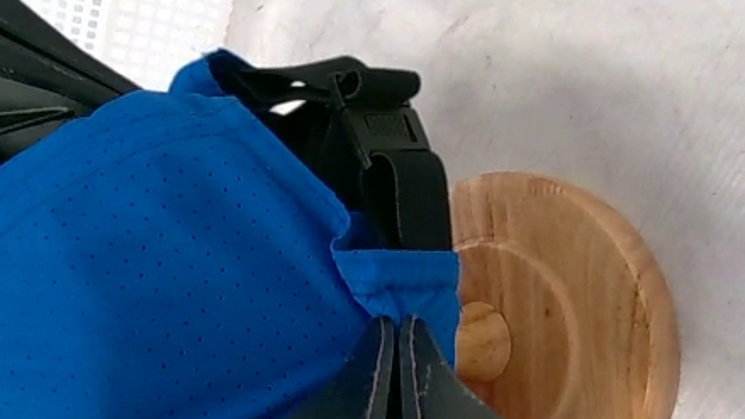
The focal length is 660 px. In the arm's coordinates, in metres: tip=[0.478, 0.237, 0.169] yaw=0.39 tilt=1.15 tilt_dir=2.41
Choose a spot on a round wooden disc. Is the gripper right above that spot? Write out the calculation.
Round wooden disc: at (588, 385)
Where the gripper would land: (652, 324)
Gap right in the image ≈ -0.026 m
Gap up in the image ≈ -0.025 m
Image right, in the arm's axes = (cos(yaw), sin(yaw)) = (cos(0.39), sin(0.39)) = (0.925, 0.380)
Image up, in the arm's axes = (-sin(yaw), cos(yaw)) = (-0.380, 0.925)
Move = gap right * image right + gap up * image up = -0.026 * (0.925, 0.380) + (-0.025) * (-0.380, 0.925) = (-0.015, -0.033) m
Target = tip + move = (0.478, 0.237) + (-0.015, -0.033) = (0.463, 0.204) m
Length of the move = sqrt((-0.015)^2 + (-0.033)^2) = 0.036 m
Lined up (within 0.02 m)? 0.036 >= 0.02, so no
